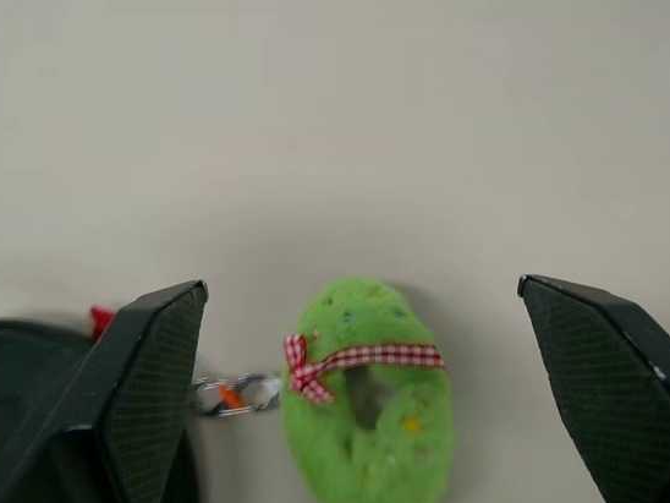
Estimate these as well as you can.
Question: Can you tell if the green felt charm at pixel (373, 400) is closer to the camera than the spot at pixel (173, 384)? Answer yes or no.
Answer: no

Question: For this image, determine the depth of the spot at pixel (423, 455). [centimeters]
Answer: 14.6cm

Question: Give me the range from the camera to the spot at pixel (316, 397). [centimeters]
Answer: 15.9cm

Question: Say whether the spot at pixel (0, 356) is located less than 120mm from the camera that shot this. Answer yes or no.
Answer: no

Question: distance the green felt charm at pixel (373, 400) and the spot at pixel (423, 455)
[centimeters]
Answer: 2.7cm

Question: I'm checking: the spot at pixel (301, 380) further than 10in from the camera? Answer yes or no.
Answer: no

